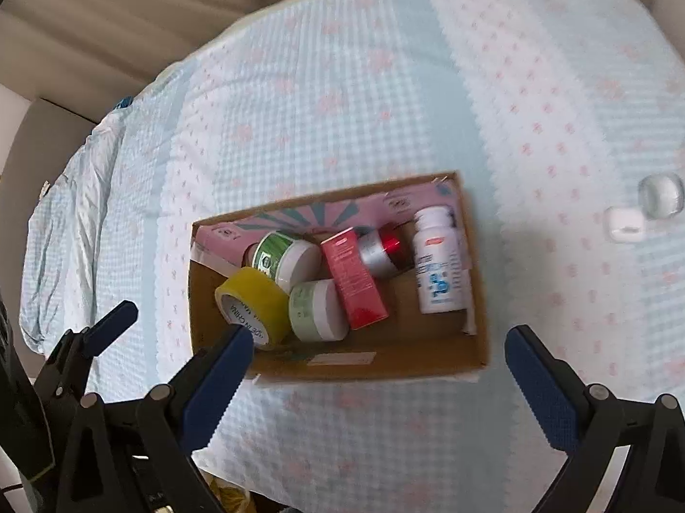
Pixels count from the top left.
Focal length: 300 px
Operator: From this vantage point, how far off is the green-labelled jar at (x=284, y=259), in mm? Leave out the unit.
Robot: 310
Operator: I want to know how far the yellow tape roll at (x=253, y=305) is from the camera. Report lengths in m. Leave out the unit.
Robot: 0.288
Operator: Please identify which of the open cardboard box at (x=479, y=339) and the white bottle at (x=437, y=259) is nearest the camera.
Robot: open cardboard box
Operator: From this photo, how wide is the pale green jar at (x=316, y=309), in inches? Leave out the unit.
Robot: 2.2
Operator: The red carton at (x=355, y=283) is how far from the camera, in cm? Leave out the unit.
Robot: 31.2
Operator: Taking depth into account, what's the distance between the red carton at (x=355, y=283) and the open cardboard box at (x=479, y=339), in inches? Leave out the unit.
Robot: 5.6
